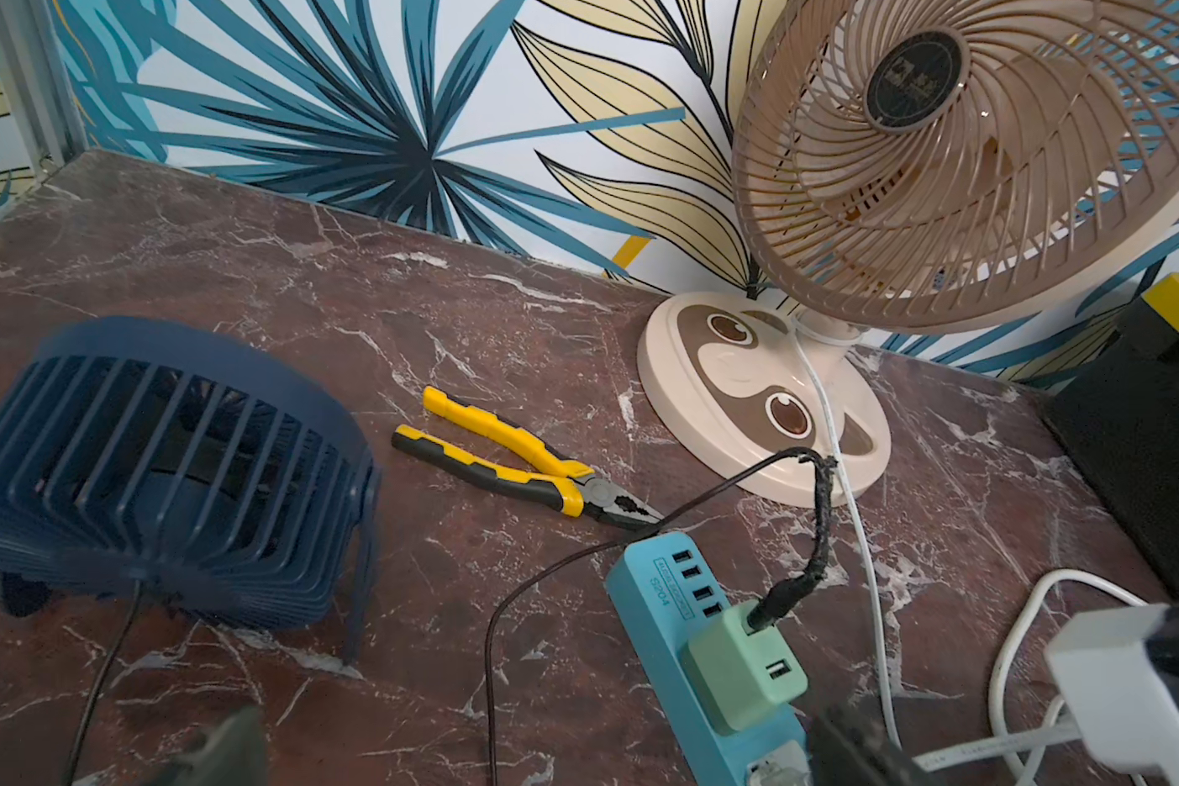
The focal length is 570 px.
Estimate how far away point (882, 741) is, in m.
0.081
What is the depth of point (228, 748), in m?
0.084
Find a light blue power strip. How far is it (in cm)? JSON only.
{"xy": [651, 591], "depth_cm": 30.5}
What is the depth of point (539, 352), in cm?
45.4
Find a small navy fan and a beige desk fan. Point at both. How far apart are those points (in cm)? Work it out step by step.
Small navy fan: at (164, 461), depth ~ 17.7 cm
Beige desk fan: at (1010, 69), depth ~ 27.5 cm
Gap across the image ~ 38.8 cm
Depth gap = 27.5 - 17.7 = 9.8 cm
Distance = sqrt(gap across the image**2 + depth gap**2) = sqrt(38.8**2 + 9.8**2) = 40.0 cm
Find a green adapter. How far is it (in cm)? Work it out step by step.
Pixel: (741, 668)
Edges: (697, 693), (784, 640)
Size in the image = sqrt((784 - 697)**2 + (693 - 640)**2) = 102 px
True size ~ 4.8 cm
Depth = focal length * true size / size in the image = 570 * 4.8 / 102 = 26.8 cm
